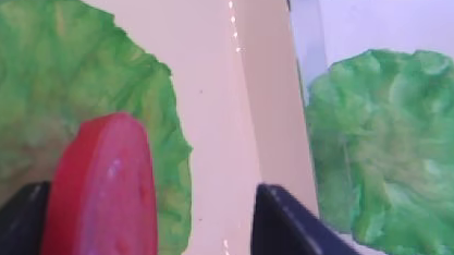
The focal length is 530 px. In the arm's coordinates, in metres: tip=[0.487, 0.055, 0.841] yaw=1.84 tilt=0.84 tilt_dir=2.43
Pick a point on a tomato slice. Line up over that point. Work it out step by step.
Tomato slice: pixel (100, 246)
Going straight down, the gripper lands at: (52, 186)
Gap right in the image ≈ -0.018 m (measured parallel to the ground, though from here the point appears right of the landing spot)
Gap up in the image ≈ -0.005 m
Image right, in the arm's axes = (cos(yaw), sin(yaw)) = (cos(1.84), sin(1.84)) = (-0.266, 0.964)
Image up, in the arm's axes = (-sin(yaw), cos(yaw)) = (-0.964, -0.266)
Move = gap right * image right + gap up * image up = -0.018 * (-0.266, 0.964) + (-0.005) * (-0.964, -0.266) = (0.010, -0.016) m
Goal = tip + move = (0.487, 0.055) + (0.010, -0.016) = (0.497, 0.039) m
Length of the move = sqrt(0.010^2 + (-0.016)^2) = 0.019 m
Lined up before moving (within 0.02 m)? 0.019 < 0.02, so yes
